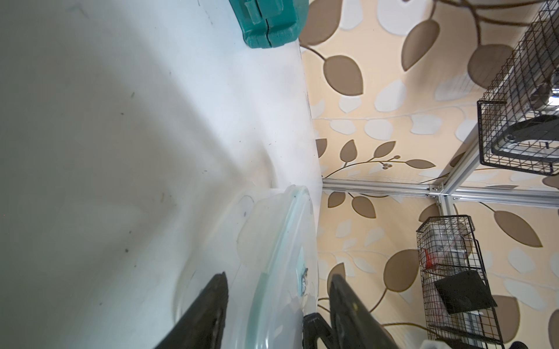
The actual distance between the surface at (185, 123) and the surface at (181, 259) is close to eight centimetres.
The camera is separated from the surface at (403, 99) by forty-four centimetres.
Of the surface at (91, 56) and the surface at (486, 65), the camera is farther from the surface at (486, 65).
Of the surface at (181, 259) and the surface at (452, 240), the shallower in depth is the surface at (181, 259).
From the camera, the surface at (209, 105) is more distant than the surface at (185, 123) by two centimetres.
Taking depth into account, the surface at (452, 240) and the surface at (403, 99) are thirty-four centimetres apart.
